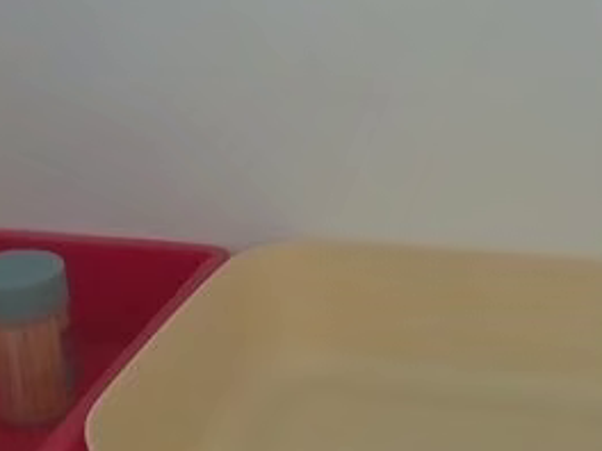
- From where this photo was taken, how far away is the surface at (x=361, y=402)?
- 47.8 cm.
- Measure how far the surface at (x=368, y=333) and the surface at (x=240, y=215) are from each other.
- 10.2 cm.
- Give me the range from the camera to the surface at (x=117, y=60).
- 51.6 cm.
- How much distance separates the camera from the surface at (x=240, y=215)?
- 53.0 cm.
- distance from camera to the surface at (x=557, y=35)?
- 45.8 cm.
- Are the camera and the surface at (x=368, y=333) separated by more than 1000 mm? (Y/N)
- N.
